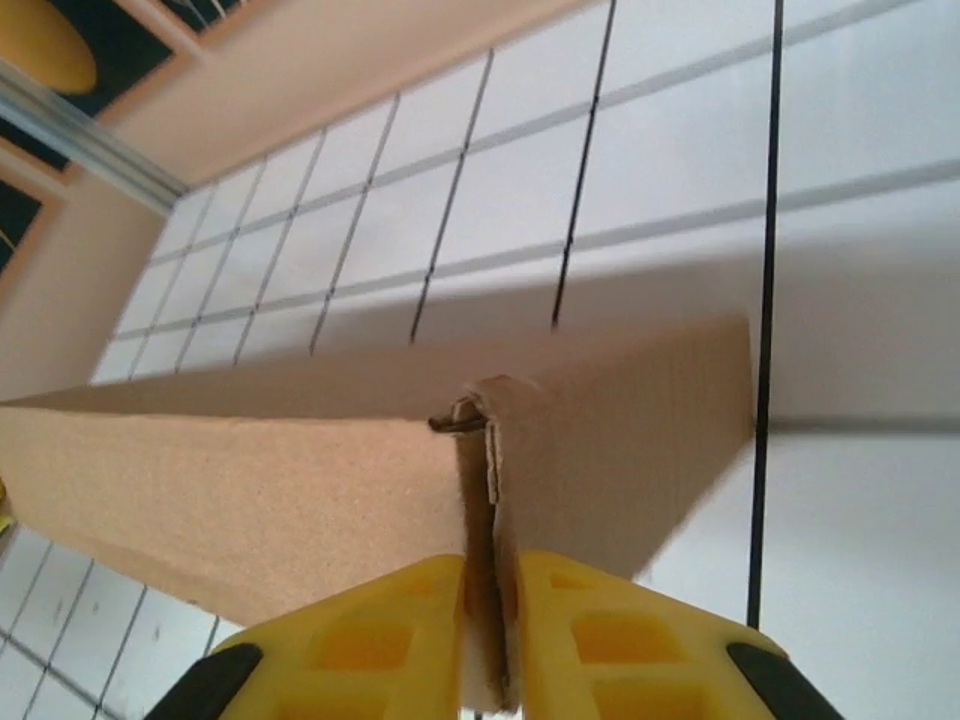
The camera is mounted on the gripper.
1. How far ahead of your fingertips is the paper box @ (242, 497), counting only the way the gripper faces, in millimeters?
36
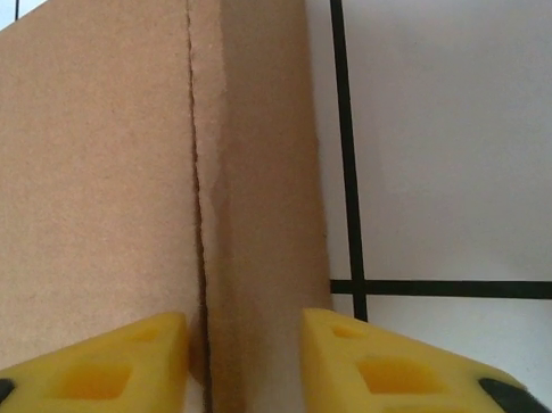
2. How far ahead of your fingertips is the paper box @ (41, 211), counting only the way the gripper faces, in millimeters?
44
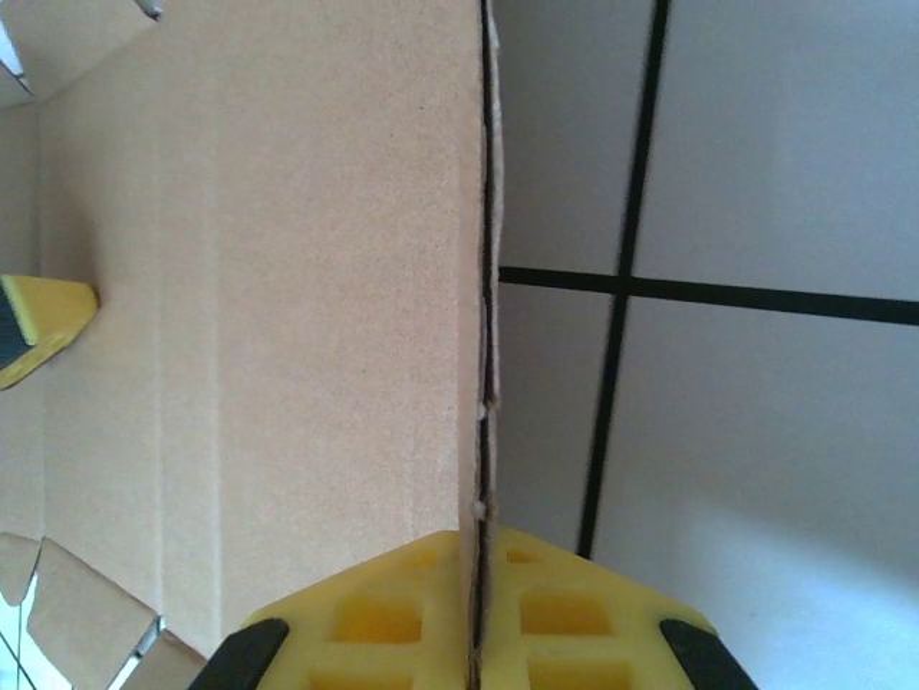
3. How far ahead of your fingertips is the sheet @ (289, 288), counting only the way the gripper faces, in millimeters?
113
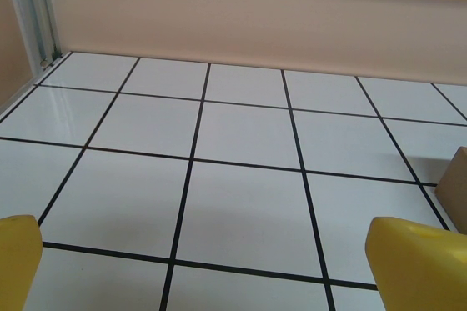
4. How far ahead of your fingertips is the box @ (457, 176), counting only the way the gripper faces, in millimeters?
137
